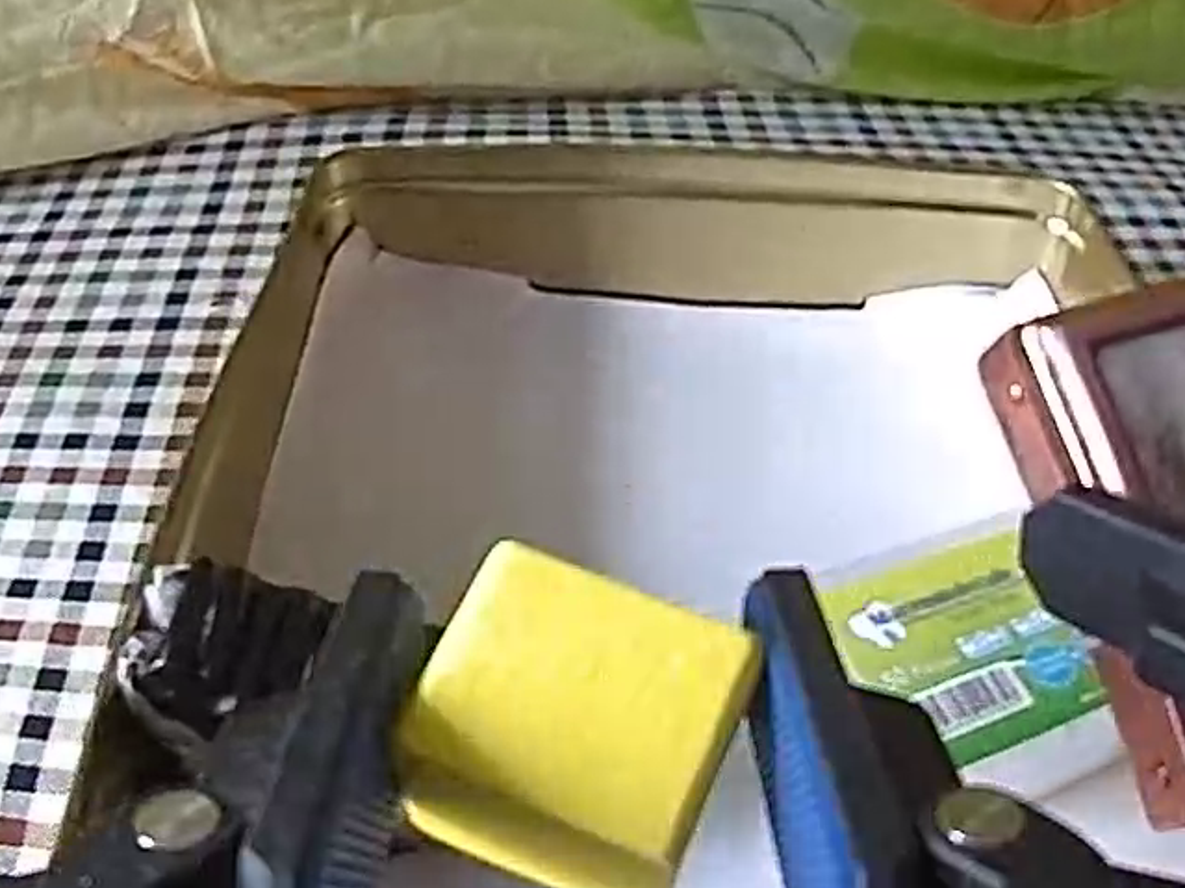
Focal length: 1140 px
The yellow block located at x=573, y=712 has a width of 2.8 cm.
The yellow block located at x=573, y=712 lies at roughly 10.0 cm from the camera.
